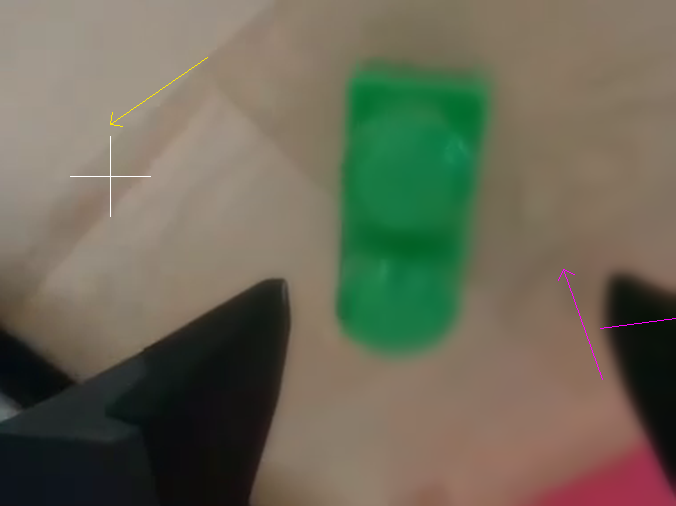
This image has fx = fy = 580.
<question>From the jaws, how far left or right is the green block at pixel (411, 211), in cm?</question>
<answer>0.6 to the left</answer>
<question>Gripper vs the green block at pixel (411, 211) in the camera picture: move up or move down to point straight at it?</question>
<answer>up</answer>
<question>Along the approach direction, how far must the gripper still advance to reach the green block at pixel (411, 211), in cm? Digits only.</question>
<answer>0.8</answer>
